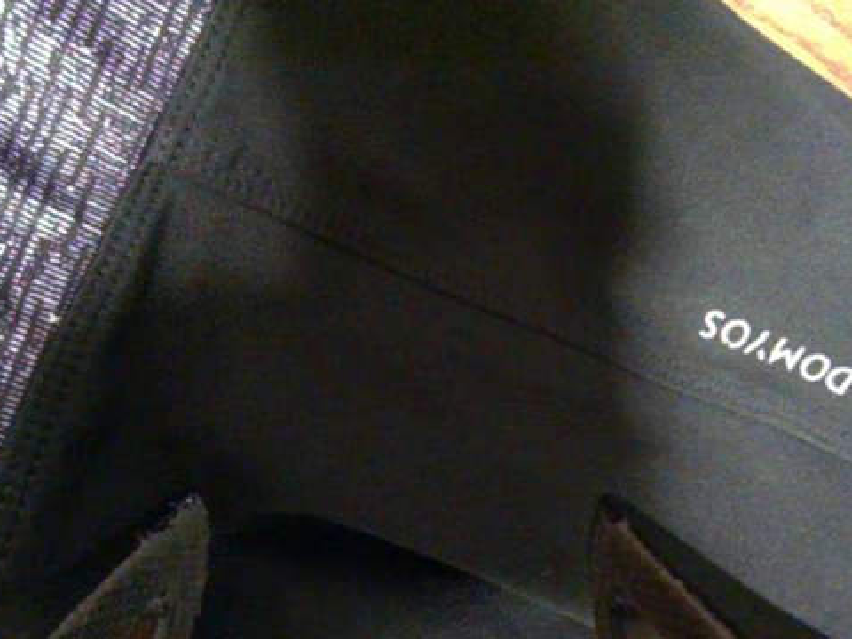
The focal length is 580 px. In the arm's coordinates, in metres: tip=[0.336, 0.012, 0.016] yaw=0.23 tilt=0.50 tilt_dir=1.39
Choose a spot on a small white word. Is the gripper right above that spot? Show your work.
Small white word: pixel (817, 371)
Where the gripper would land: (364, 490)
Offset right in the image ≈ 0.112 m
Offset up in the image ≈ 0.023 m
Image right, in the arm's axes = (cos(yaw), sin(yaw)) = (cos(0.23), sin(0.23)) = (0.974, 0.228)
Image up, in the arm's axes = (-sin(yaw), cos(yaw)) = (-0.228, 0.974)
Move = offset right × image right + offset up × image up = 0.112 × (0.974, 0.228) + 0.023 × (-0.228, 0.974) = (0.104, 0.048) m
Target = tip + move = (0.336, 0.012) + (0.104, 0.048) = (0.440, 0.060) m
Length of the move = √(0.104² + 0.048²) = 0.115 m
Lined up (within 0.02 m)? 0.115 ≥ 0.02, so no
